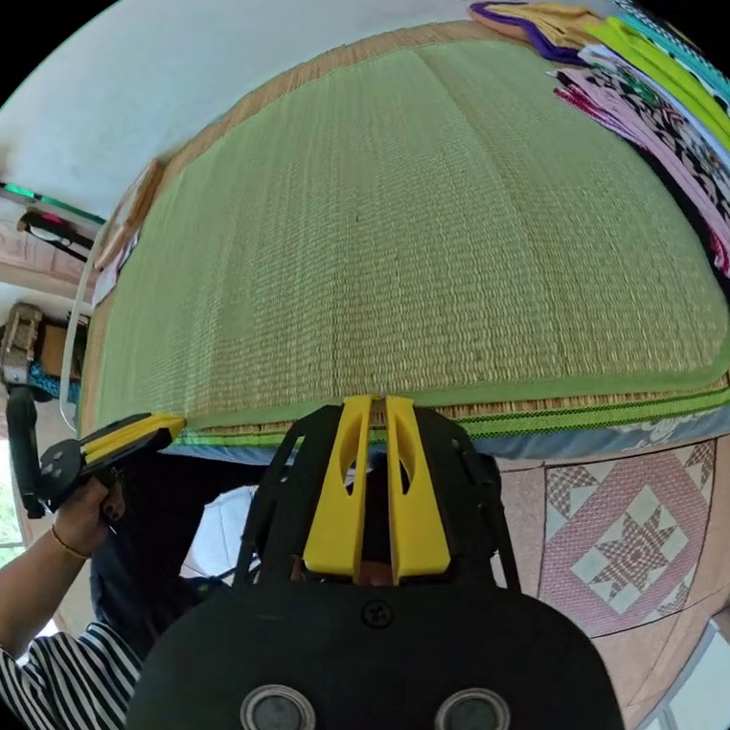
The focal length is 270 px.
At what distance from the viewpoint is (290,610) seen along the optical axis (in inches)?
1.52

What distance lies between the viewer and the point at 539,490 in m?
0.605

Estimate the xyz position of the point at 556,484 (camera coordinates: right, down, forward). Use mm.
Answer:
(536, 316, 588)

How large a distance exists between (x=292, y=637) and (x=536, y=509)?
2.716 ft

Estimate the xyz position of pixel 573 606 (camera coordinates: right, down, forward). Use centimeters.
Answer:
(64.9, 72.0, 44.9)

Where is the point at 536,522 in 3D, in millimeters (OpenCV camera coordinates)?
(491, 435, 588)

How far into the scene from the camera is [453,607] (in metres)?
0.038

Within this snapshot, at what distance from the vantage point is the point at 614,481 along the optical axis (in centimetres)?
51.0

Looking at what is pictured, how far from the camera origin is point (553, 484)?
59.3 centimetres

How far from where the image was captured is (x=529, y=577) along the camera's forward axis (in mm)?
550

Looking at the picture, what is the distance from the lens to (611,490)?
50.5cm

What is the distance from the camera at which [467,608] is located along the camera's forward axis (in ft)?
0.122

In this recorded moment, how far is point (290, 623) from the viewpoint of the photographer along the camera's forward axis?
3.6 centimetres
